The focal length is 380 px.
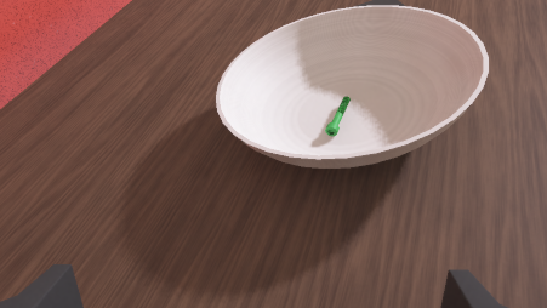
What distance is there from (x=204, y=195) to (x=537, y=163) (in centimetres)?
21.8

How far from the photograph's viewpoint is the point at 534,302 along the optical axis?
0.177 meters

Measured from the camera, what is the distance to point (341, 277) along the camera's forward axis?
208 millimetres

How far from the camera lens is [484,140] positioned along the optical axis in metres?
0.257

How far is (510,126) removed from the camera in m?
0.260

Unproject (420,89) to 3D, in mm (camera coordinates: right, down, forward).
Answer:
(113, -49, 297)

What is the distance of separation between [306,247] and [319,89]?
0.158 metres

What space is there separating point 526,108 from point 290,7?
30.2 centimetres

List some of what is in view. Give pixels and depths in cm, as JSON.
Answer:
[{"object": "bolt", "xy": [335, 125], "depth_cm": 28.3}, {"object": "bowl", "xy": [364, 64], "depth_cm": 33.8}]

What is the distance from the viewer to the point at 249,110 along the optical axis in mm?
308

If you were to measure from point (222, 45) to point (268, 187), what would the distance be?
24.0 cm

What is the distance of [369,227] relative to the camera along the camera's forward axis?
0.228m

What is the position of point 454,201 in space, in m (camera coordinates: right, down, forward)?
(0.108, 0.029, 0.227)

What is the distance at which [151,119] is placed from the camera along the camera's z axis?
0.371 metres

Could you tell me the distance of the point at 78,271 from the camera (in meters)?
0.254
